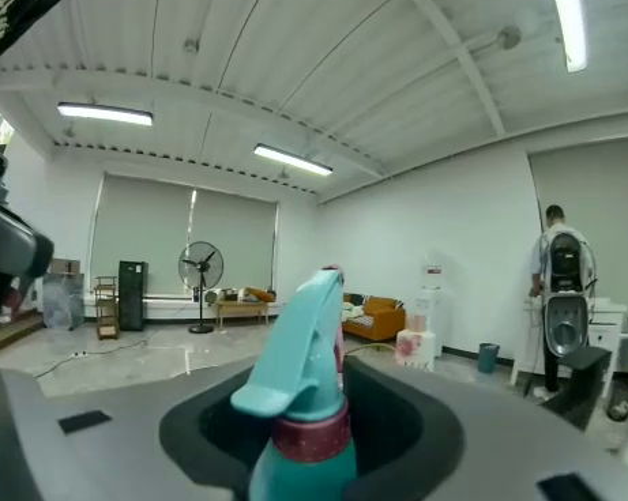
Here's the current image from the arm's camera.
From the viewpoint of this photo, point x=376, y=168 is 123 inches away.
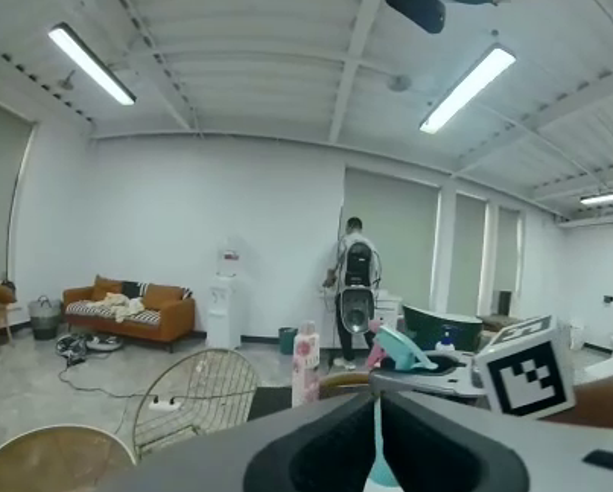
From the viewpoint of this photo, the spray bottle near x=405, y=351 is 8 inches away.
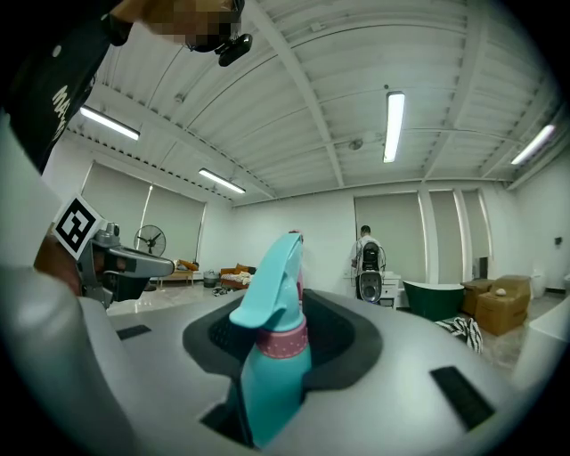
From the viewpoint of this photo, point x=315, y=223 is 127 inches away.
